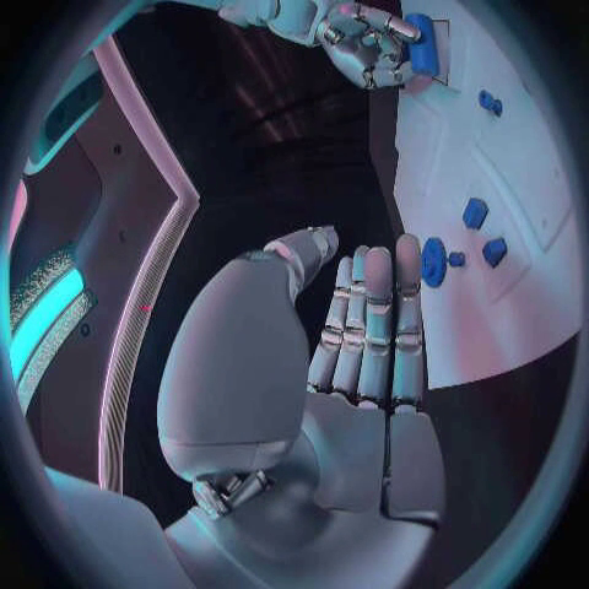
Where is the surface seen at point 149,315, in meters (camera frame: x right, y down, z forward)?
(-1.418, 0.160, 1.222)

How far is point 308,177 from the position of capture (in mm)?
1188

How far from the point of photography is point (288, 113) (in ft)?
2.564

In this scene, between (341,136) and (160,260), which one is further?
(160,260)

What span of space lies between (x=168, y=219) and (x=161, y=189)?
239 millimetres

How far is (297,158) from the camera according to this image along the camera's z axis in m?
1.070

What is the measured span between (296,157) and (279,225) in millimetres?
430

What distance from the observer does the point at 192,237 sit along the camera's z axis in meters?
1.429

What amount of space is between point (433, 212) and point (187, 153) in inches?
64.73

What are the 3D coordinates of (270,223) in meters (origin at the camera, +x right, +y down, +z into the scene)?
(-0.193, -0.420, 1.176)

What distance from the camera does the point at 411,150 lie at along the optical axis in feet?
0.649

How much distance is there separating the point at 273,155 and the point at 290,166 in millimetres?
148

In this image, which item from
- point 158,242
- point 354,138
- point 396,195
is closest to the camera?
point 396,195

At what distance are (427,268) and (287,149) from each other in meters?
1.174

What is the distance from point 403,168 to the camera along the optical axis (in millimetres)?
249

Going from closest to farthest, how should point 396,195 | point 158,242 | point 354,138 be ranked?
point 396,195, point 354,138, point 158,242

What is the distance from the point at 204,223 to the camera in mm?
1423

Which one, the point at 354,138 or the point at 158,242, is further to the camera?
the point at 158,242

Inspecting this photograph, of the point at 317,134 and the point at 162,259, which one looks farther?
the point at 162,259

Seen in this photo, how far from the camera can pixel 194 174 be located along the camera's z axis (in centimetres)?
122.7

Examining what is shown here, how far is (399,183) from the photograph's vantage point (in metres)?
0.284

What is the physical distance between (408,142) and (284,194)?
1.132 meters

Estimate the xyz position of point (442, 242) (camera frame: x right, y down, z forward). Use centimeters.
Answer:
(19.5, -5.7, 16.9)
